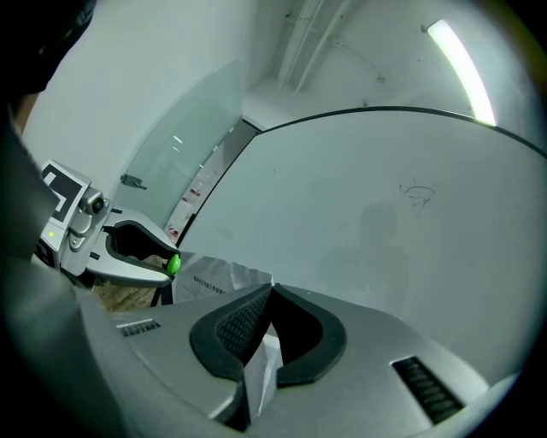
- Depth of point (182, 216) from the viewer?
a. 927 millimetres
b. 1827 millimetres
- b
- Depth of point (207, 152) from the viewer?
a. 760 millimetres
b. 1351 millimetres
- b
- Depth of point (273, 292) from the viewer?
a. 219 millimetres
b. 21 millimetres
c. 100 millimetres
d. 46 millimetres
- c
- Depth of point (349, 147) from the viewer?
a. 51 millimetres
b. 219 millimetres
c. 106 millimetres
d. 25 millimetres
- b
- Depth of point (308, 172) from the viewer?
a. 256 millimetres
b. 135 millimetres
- a
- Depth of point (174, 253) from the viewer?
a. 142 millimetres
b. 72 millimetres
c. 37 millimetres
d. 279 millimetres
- a
